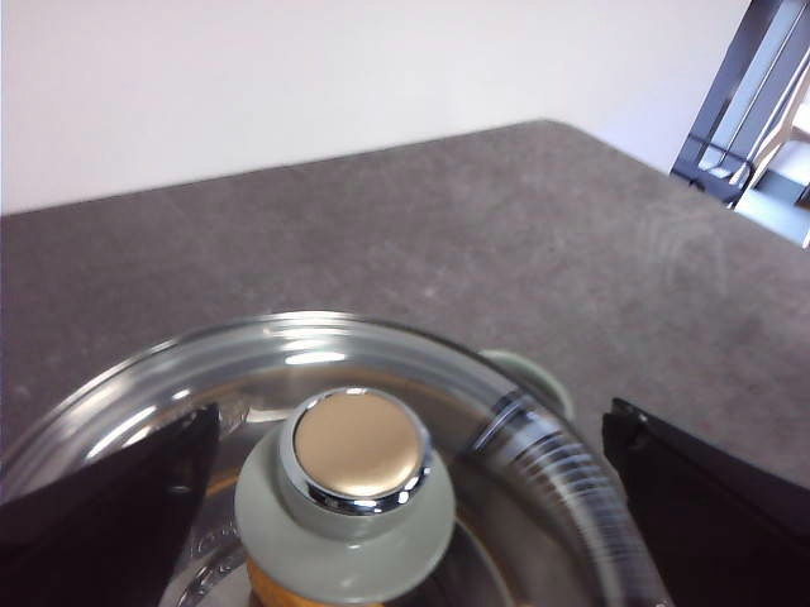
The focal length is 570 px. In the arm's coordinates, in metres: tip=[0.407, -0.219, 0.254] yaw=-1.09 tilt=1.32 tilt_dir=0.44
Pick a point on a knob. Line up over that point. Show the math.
Knob: pixel (346, 496)
Spot straight below the gripper: (379, 576)
Offset right in the image ≈ -0.014 m
Offset up in the image ≈ 0.011 m
Image right, in the arm's axes = (cos(yaw), sin(yaw)) = (cos(-1.09), sin(-1.09)) = (0.462, -0.887)
Image up, in the arm's axes = (-sin(yaw), cos(yaw)) = (0.887, 0.462)
Move = offset right × image right + offset up × image up = -0.014 × (0.462, -0.887) + 0.011 × (0.887, 0.462) = (0.003, 0.018) m
New position = tip + move = (0.407, -0.219) + (0.003, 0.018) = (0.410, -0.201) m
Distance to move = √(0.003² + 0.018²) = 0.018 m
Lined up before the move (within 0.02 m)? 0.018 < 0.02, so yes
